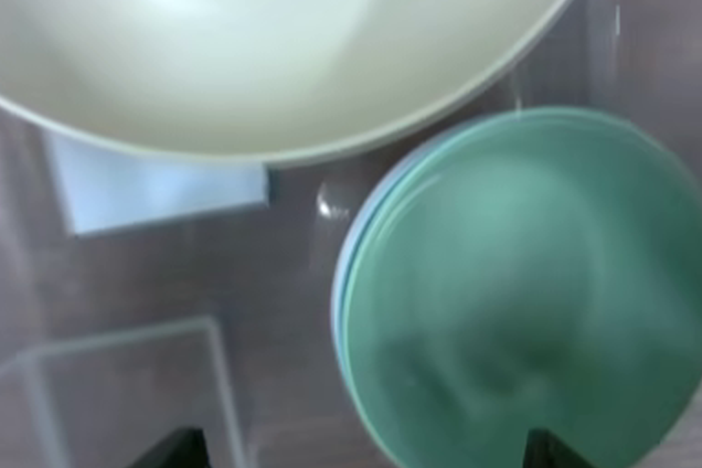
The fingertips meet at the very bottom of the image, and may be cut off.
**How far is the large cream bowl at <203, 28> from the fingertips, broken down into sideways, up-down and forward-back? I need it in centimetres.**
Left: 5.1 centimeters, up: 5.2 centimeters, forward: 12.6 centimeters.

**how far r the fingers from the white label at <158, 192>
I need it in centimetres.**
15.1 centimeters.

